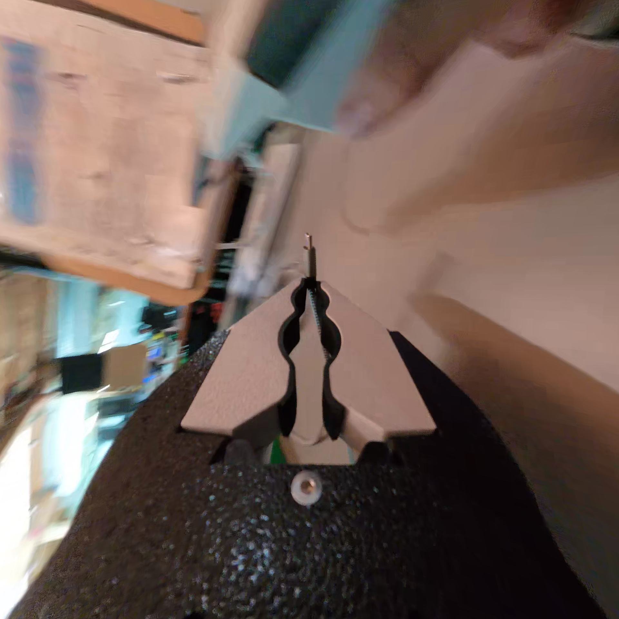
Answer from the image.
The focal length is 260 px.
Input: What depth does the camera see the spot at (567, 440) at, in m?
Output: 0.095 meters
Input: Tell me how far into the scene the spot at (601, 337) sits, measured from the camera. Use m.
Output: 0.091 meters
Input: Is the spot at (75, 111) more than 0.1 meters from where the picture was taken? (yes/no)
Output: Yes
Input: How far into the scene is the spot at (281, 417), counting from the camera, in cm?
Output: 7.0 centimeters
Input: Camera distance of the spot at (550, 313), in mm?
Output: 105 millimeters
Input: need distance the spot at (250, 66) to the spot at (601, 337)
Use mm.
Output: 138 millimeters
